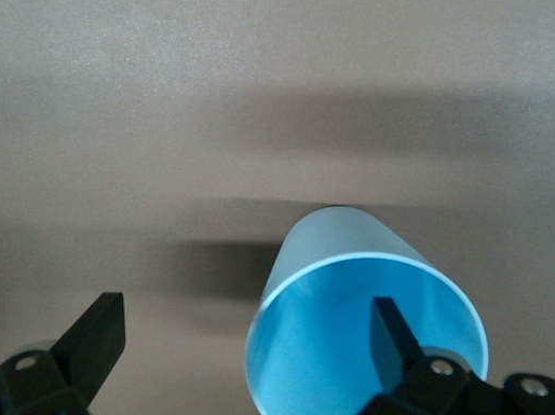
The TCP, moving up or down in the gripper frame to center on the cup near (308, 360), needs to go 0.021 m down.
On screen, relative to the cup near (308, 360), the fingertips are higher.
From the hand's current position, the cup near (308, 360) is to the right.
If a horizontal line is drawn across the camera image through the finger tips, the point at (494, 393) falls below it.
